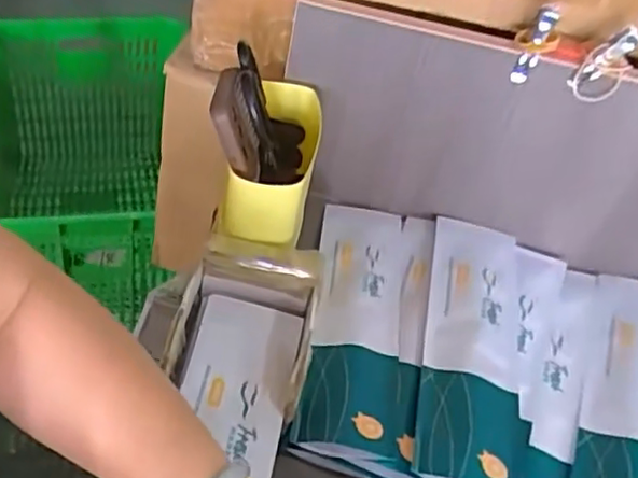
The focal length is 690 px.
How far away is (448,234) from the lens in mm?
673

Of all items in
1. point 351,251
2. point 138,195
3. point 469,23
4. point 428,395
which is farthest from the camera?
point 138,195

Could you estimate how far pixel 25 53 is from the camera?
123.6 centimetres

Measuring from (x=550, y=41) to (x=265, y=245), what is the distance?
267 mm

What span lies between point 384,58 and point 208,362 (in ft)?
0.945

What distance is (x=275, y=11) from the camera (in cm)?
62.5

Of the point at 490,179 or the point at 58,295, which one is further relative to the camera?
the point at 490,179

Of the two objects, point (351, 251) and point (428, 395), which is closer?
point (428, 395)

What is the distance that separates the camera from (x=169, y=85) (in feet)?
2.234

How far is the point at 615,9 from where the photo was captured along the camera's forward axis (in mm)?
582

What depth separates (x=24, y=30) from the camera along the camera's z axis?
3.937 feet

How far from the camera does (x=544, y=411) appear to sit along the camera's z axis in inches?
21.86

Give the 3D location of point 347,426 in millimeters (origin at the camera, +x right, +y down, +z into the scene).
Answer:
(18, 131, 494)

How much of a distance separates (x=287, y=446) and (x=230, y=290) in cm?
13.5

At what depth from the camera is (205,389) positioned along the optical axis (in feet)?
1.641

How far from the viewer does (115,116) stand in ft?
4.369

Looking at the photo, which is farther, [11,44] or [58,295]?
[11,44]

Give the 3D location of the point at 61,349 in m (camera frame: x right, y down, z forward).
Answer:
(-0.138, 0.060, 0.358)

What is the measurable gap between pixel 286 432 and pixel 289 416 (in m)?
0.012

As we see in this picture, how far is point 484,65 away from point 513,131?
0.073 m

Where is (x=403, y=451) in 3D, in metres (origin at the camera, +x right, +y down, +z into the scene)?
(0.056, 0.147, 0.493)

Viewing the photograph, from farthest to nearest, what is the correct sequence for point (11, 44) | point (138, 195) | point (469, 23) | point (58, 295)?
point (138, 195)
point (11, 44)
point (469, 23)
point (58, 295)

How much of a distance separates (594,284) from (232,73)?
38.1 cm
